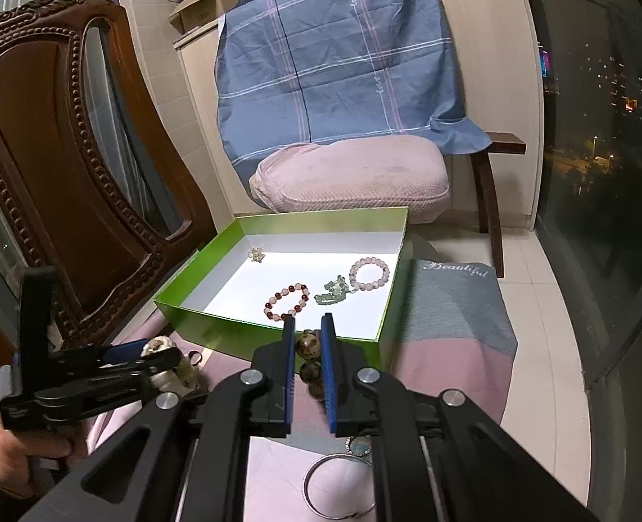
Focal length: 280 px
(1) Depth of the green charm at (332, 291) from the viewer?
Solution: 33.6 cm
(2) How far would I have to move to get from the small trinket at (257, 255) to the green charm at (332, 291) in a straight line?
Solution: 16.4 cm
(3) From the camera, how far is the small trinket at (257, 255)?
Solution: 44.1 cm
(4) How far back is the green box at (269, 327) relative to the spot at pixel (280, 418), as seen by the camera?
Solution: 15.4 cm
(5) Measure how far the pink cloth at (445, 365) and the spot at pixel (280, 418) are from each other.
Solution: 20.6 cm
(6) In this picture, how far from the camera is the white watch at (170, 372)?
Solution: 21.5 cm
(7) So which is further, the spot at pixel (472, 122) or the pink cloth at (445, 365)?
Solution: the spot at pixel (472, 122)
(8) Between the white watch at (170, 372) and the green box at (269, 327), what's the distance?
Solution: 11.0 cm
